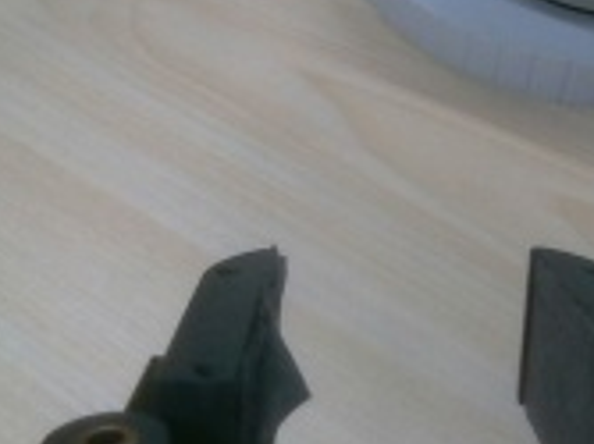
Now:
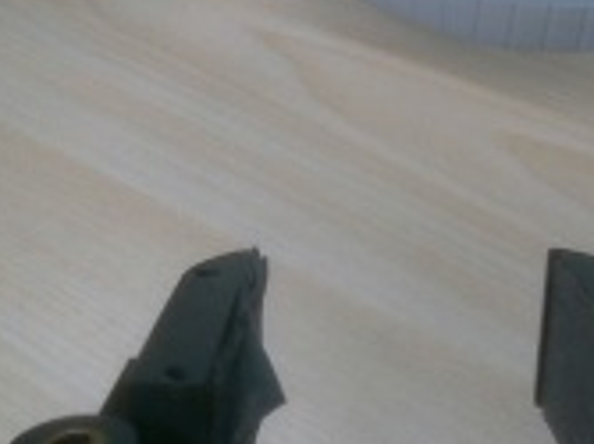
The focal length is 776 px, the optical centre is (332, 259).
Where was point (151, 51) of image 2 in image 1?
[199, 90]
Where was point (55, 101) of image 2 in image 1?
[102, 138]
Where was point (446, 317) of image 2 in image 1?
[495, 389]
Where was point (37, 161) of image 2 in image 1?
[83, 202]
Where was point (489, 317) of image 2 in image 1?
hidden
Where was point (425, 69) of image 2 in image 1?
[476, 122]
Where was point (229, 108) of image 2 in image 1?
[277, 154]
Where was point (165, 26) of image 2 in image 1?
[213, 64]
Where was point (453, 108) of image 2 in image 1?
[504, 165]
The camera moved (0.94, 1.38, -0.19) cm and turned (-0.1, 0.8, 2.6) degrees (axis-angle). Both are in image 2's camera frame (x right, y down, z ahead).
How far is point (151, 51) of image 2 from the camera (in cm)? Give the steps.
In image 1: (199, 90)
Lens distortion: small
Corrected for the turn = (199, 90) rotated by (0.1, -0.8, -2.6) degrees = (180, 95)
Parallax in y = 95 - 51 = 44 px
Pixels from centre = 95 - 259 = -164 px
Depth = (focal length * move down - pixels from centre * move ahead) / parallax = (776 * 1.38 - (-164) * (-0.19)) / 44 = (1070.88 - 31.16) / 44 = 1039.72 / 44 = 23.6 cm
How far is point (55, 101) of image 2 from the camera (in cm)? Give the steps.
In image 1: (102, 138)
Lens distortion: small
Corrected for the turn = (102, 138) rotated by (0.1, -0.8, -2.6) degrees = (85, 147)
Parallax in y = 147 - 101 = 46 px
Pixels from centre = 147 - 259 = -112 px
Depth = (focal length * move down - pixels from centre * move ahead) / parallax = (776 * 1.38 - (-112) * (-0.19)) / 46 = (1070.88 - 21.28) / 46 = 1049.6 / 46 = 22.8 cm
